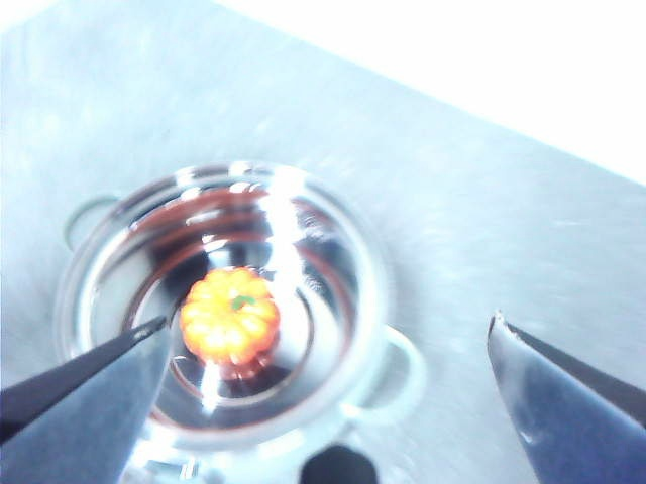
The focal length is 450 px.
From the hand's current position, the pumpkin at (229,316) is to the left.
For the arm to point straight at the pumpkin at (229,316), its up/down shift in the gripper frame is 110 millimeters down.
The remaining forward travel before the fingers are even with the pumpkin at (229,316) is 193 millimeters.
